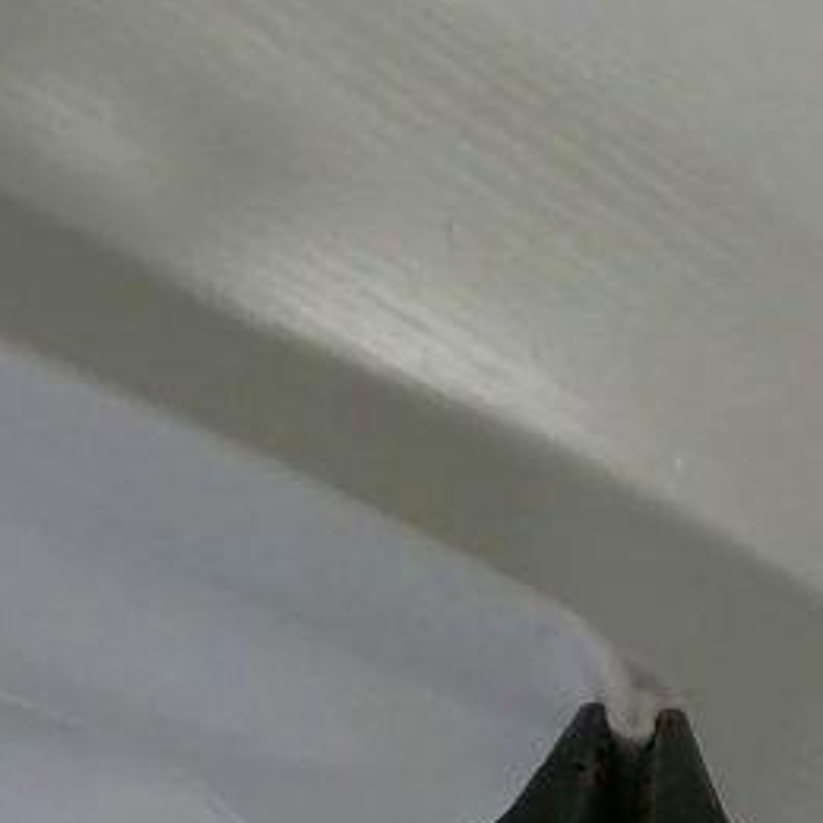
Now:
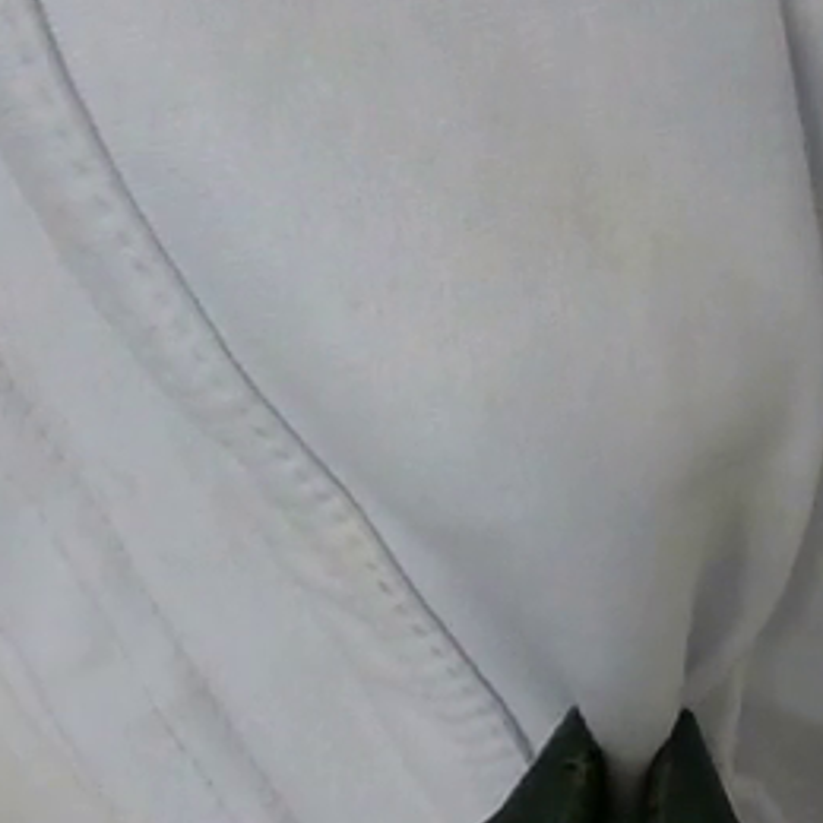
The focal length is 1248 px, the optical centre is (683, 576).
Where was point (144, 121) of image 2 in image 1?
out of view
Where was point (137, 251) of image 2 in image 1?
out of view
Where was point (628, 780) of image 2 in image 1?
on the gripper
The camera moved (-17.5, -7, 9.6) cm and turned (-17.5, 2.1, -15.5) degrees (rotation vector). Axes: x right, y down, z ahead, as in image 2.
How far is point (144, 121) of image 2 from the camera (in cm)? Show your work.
Same point in image 1: out of view, so can't triangulate
Depth ≈ 13.8 cm
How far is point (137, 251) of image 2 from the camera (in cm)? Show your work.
Same point in image 1: out of view, so can't triangulate
Depth ≈ 14.4 cm
